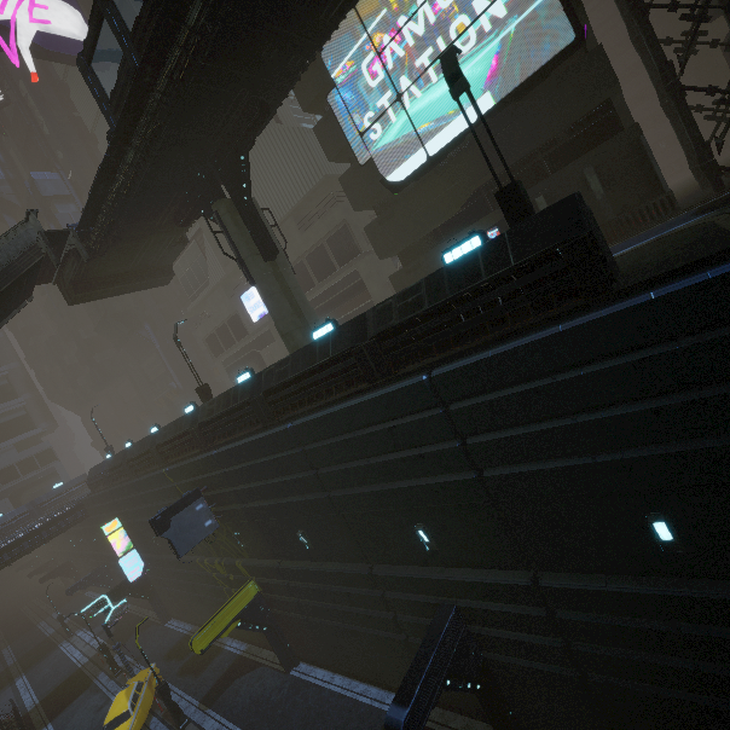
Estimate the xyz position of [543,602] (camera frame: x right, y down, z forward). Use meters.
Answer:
(4.59, 6.14, 10.24)

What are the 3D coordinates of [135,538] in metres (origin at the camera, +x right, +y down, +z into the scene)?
(-18.11, 13.66, 30.35)

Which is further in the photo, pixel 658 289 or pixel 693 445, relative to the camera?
pixel 693 445

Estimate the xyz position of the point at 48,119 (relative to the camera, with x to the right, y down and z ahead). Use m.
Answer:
(-37.60, -29.23, 44.50)

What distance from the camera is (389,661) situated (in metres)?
15.7

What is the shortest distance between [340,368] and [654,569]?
8827mm

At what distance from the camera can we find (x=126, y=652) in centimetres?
3037

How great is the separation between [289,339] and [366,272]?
42.0ft

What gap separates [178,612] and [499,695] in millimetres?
28473

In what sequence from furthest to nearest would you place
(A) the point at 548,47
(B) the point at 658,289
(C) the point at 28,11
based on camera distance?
(C) the point at 28,11, (A) the point at 548,47, (B) the point at 658,289

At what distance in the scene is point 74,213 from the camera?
151 feet

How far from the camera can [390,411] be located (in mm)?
10655

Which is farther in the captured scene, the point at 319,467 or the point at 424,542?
the point at 319,467

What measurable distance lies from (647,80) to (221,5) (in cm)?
5507

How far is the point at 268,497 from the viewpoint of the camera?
631 inches

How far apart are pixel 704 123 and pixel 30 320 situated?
104 m

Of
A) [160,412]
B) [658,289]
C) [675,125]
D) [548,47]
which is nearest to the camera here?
[658,289]

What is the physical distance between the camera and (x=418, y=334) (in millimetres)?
10241

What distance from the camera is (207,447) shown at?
18717 mm

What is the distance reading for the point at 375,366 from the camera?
1108cm

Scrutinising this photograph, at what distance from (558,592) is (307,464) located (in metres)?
8.15

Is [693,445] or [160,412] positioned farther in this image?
[160,412]

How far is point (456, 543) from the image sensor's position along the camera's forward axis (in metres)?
11.4
